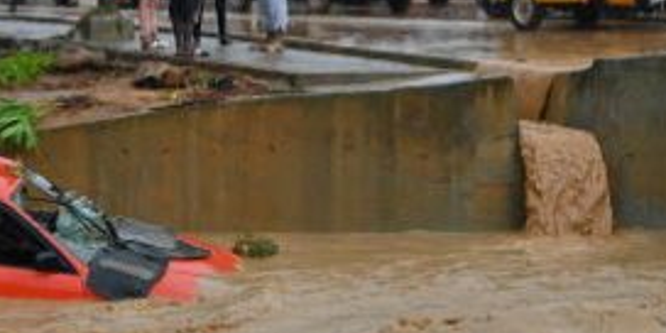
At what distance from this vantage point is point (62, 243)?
41.0 ft

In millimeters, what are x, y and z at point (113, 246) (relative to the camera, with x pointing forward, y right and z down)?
(12913, -1338, 486)

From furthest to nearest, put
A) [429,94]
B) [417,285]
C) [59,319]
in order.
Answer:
[429,94] > [417,285] > [59,319]

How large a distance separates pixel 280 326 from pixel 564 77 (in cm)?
627

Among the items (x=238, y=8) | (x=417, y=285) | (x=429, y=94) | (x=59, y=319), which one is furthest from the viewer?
(x=238, y=8)

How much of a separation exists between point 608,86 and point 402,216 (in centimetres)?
214

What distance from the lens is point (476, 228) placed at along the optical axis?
17.5 m

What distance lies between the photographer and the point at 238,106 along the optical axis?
17.0m

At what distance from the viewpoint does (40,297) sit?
1225cm

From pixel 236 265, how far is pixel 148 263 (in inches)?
45.8

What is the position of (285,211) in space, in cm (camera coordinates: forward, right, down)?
(1709, -38, 36)

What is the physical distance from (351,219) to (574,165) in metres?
1.91

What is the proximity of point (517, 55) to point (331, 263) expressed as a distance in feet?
16.1

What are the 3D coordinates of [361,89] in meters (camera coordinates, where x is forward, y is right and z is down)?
(17.45, 0.23, -0.63)

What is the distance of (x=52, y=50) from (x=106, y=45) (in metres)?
0.95

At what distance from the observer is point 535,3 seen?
77.5 feet

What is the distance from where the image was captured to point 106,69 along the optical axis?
19122 millimetres

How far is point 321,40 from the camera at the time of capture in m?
21.9

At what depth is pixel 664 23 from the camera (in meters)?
23.4

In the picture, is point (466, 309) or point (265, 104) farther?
point (265, 104)

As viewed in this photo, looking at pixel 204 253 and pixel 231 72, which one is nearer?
pixel 204 253

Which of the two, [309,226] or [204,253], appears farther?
[309,226]

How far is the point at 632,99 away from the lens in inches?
709
